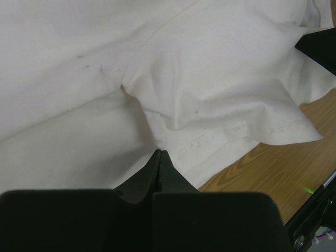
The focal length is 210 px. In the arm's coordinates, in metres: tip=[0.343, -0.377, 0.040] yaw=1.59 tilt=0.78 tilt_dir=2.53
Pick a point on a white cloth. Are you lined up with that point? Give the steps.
White cloth: at (210, 63)
Going straight down, the gripper lands at: (153, 149)
Offset right in the picture ~ 0.045 m
Offset up in the picture ~ 0.064 m
Picture right, in the arm's axes = (cos(yaw), sin(yaw)) = (cos(1.59), sin(1.59)) = (-0.019, 1.000)
Picture up, in the arm's axes = (-sin(yaw), cos(yaw)) = (-1.000, -0.019)
Move = offset right * picture right + offset up * picture up = 0.045 * (-0.019, 1.000) + 0.064 * (-1.000, -0.019) = (-0.065, 0.044) m
New position = tip + move = (0.343, -0.377) + (-0.065, 0.044) = (0.278, -0.333) m
Length of the move = sqrt((-0.065)**2 + 0.044**2) = 0.078 m
Lined up (within 0.02 m)? 0.078 >= 0.02, so no
